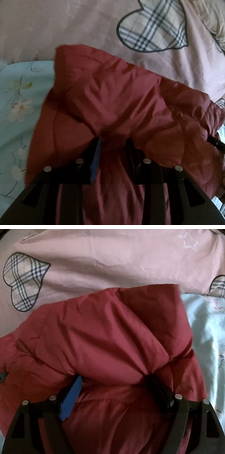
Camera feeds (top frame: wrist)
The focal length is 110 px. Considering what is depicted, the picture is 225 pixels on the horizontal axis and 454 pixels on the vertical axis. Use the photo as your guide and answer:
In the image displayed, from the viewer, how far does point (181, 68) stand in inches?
10.02

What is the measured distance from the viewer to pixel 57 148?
0.296 ft

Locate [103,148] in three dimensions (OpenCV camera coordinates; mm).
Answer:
(-10, 39, 110)

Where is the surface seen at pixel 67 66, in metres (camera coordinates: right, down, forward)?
(-0.048, -0.049, 0.099)

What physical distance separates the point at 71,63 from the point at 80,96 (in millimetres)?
38

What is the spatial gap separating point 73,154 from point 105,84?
0.263 feet

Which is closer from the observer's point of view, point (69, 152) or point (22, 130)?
point (69, 152)

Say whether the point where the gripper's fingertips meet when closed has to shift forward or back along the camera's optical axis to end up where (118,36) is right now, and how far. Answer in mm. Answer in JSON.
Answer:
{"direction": "forward", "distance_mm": 60}

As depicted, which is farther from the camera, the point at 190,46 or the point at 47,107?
the point at 190,46

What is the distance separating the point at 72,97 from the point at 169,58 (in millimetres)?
268

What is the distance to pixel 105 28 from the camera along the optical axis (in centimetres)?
17.5

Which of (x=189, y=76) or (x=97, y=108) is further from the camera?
(x=189, y=76)

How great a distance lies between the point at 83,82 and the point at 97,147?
0.067 meters

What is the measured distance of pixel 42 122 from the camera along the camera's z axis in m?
0.101

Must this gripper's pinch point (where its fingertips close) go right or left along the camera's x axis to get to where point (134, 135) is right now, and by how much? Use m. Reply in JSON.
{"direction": "right", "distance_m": 0.026}

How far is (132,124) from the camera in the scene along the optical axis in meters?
0.125

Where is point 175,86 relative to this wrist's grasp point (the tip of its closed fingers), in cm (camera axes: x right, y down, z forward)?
(11.7, -8.4, 4.1)

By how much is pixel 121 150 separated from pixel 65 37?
0.254 metres

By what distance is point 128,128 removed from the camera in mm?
123

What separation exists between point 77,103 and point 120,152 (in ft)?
0.227

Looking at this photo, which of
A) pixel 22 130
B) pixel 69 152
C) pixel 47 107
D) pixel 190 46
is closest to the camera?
pixel 69 152

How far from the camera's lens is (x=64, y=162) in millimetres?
84

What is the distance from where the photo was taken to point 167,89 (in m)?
0.169

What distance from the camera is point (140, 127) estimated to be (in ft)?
0.417

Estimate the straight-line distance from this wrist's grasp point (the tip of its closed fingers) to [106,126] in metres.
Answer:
0.025

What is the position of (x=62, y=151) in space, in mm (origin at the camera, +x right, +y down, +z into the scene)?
(-48, 37, 90)

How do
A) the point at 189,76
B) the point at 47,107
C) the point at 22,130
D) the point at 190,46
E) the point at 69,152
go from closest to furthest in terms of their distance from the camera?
the point at 69,152 < the point at 47,107 < the point at 22,130 < the point at 190,46 < the point at 189,76
